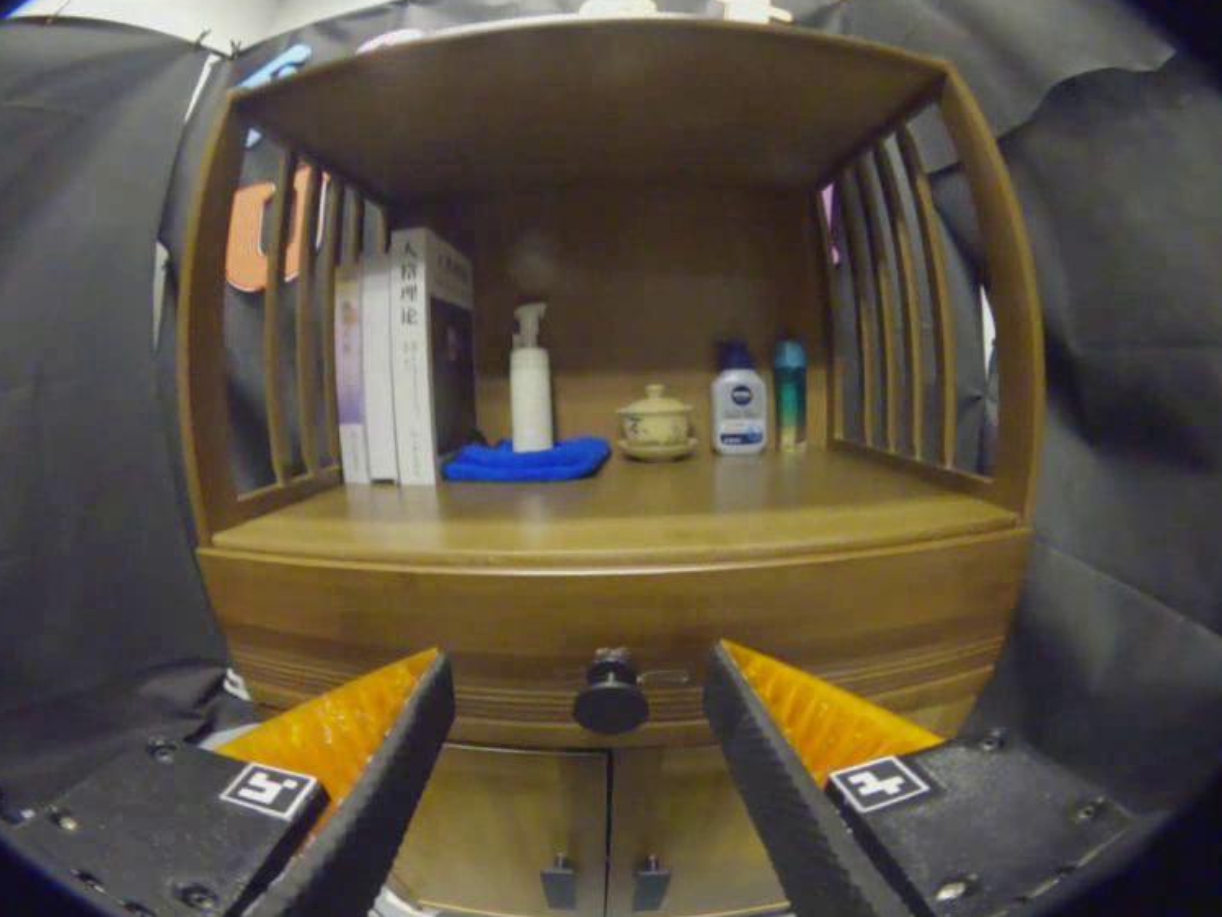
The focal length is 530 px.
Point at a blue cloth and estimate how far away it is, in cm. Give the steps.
Position in the image: (504, 465)
Endpoints: (445, 466), (608, 456)
Span in the image = √((608 − 445)² + (466 − 456)²) = 163 px
Physical span ≈ 15.4 cm
Distance = focal length × physical span ÷ span in the image = 530 × 15.4 ÷ 163 = 50.1 cm
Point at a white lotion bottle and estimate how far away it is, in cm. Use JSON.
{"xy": [526, 359], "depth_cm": 55.6}
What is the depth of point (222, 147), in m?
0.247
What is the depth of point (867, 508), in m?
0.309
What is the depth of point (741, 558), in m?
0.260
